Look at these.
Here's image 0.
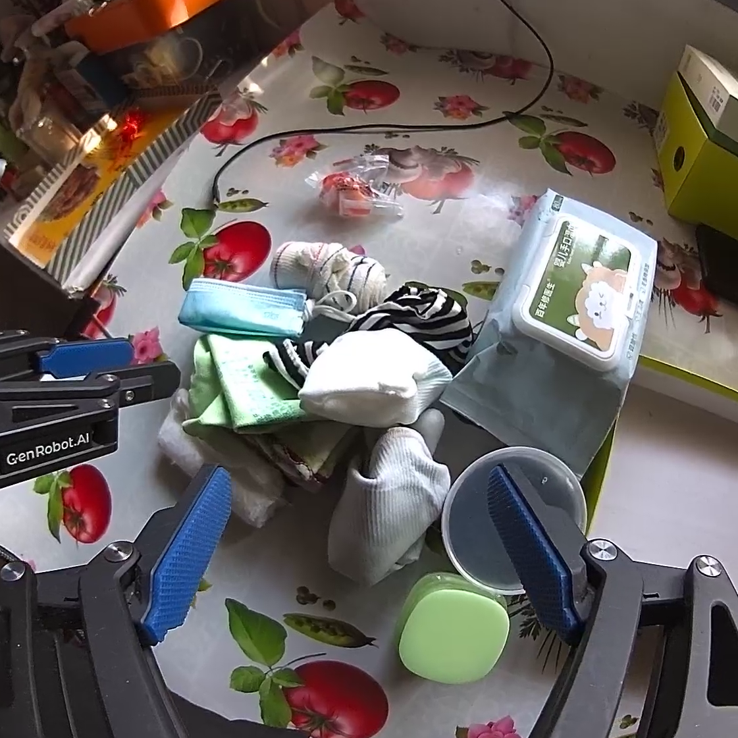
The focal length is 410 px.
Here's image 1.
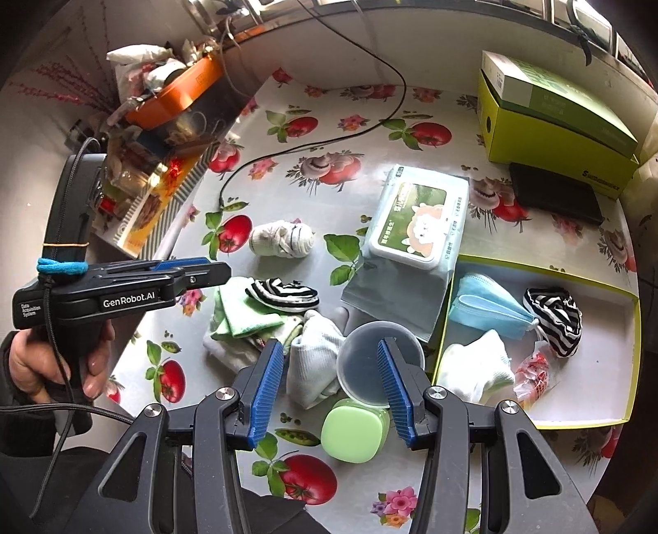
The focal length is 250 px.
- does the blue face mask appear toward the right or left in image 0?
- Left.
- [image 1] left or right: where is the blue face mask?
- Right.
